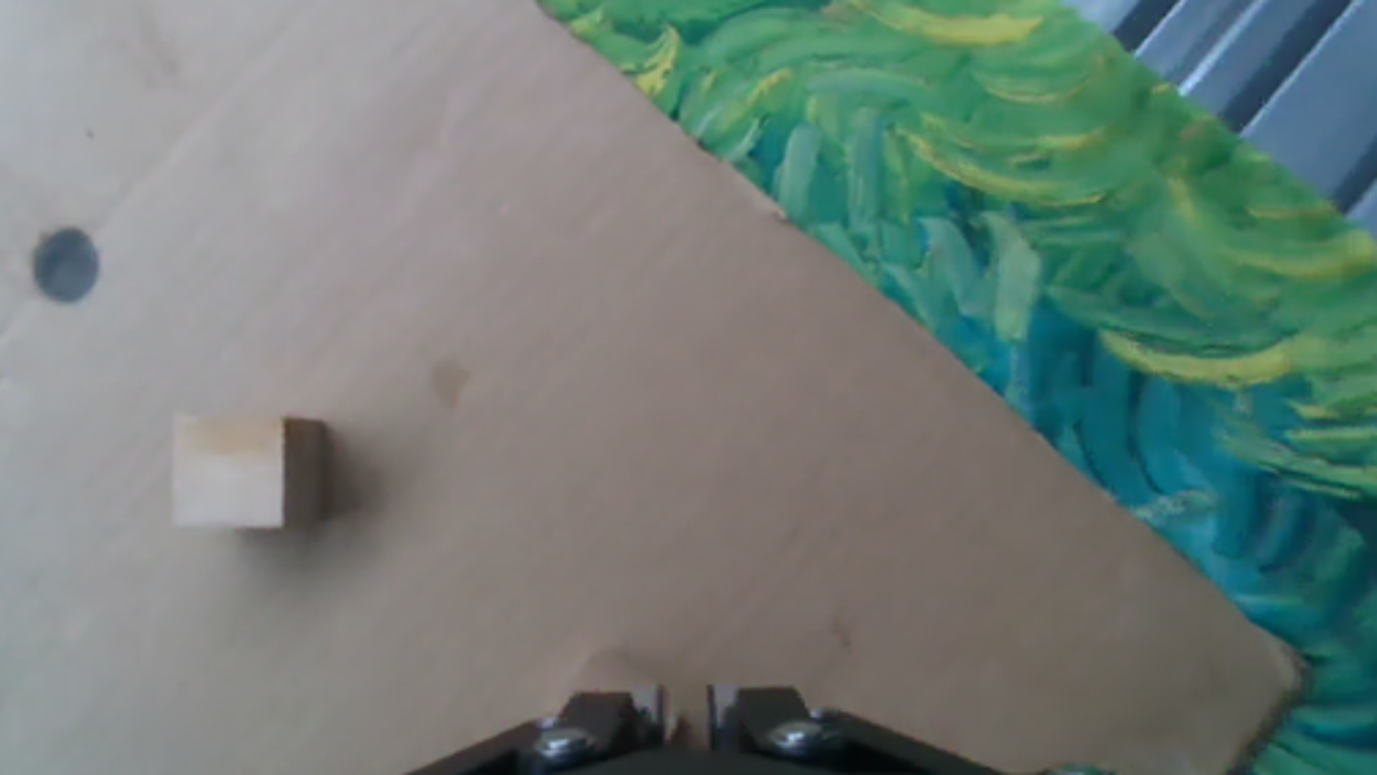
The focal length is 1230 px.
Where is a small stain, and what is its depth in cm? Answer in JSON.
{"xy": [67, 256], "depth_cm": 37.7}
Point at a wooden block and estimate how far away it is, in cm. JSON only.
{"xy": [247, 461], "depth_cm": 33.8}
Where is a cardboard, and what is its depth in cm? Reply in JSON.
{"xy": [680, 469], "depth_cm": 36.2}
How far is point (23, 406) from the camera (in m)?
0.37
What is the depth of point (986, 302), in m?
0.37
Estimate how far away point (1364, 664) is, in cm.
35.3
